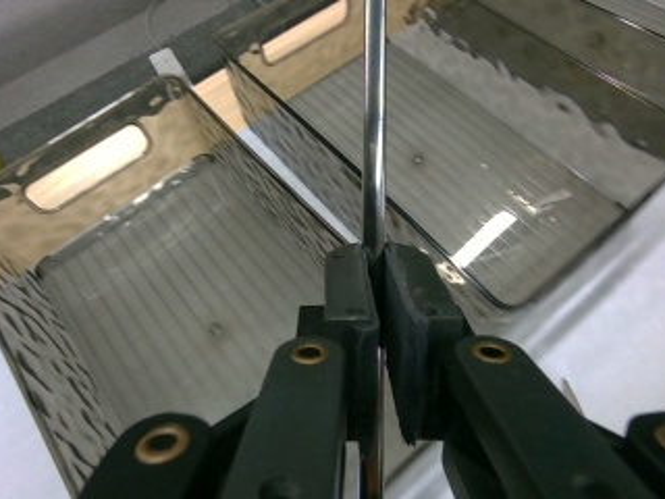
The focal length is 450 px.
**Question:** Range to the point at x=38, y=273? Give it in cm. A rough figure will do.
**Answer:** ~31 centimeters.

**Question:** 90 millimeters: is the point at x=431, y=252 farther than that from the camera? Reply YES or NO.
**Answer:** YES.

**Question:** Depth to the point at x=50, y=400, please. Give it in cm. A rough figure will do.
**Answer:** ~21 centimeters.

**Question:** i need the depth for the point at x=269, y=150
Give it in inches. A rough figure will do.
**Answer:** ~14 inches.

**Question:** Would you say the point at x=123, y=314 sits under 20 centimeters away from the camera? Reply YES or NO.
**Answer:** NO.

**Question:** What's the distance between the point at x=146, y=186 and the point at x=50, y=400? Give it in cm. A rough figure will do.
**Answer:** ~18 centimeters.

